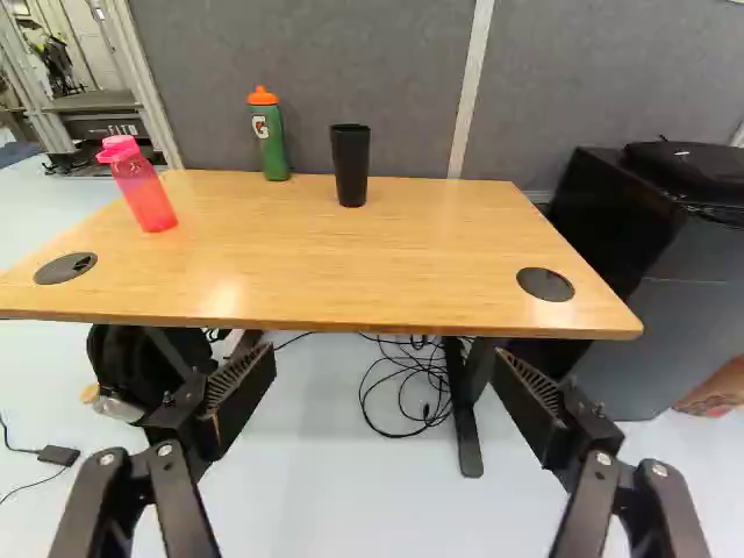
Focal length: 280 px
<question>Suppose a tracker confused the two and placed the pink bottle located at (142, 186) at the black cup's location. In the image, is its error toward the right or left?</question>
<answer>Right</answer>
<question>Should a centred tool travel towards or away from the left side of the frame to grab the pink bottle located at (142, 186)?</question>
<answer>Towards</answer>
